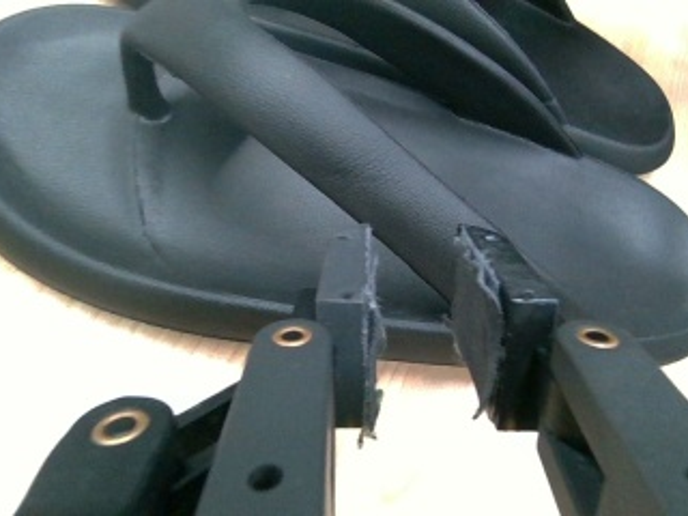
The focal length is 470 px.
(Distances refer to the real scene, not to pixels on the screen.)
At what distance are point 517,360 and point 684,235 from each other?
17.6 cm

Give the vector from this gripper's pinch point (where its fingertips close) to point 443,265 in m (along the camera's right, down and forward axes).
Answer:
(0.010, -0.004, 0.006)

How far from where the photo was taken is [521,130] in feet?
0.68

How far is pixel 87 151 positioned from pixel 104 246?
3.4 cm

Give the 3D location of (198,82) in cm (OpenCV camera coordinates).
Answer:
(-3.9, -4.7, 12.6)

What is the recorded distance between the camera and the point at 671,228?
7.91 inches

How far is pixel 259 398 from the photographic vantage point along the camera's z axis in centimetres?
6.1

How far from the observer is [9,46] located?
0.508 feet

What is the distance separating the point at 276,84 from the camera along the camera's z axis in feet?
0.40

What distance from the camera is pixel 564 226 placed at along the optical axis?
19.3cm

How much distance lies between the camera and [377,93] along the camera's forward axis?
0.20 m

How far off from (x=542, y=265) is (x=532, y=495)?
0.274ft

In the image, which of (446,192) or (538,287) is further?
(446,192)

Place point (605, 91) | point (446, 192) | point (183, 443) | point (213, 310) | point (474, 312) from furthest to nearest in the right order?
point (605, 91) → point (213, 310) → point (446, 192) → point (474, 312) → point (183, 443)

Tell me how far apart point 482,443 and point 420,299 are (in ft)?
0.18

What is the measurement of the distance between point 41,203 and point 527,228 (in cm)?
17.1

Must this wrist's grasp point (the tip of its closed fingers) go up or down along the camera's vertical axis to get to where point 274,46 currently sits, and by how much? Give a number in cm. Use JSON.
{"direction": "up", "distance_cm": 6.2}

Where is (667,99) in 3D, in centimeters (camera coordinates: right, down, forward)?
(18.7, -9.2, 25.9)

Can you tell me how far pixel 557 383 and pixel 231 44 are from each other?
11.2 centimetres

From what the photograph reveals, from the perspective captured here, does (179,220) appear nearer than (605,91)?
Yes

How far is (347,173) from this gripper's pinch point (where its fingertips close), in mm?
33

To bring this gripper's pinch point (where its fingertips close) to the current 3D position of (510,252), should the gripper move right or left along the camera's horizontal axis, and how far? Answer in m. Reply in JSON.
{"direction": "right", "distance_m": 0.017}

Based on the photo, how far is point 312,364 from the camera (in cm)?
6.8

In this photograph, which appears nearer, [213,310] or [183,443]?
[183,443]

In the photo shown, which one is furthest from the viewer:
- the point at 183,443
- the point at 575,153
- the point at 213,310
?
the point at 575,153

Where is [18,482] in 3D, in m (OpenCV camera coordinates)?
(-0.082, 0.057, 0.121)

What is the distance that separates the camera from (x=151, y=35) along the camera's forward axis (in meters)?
0.13
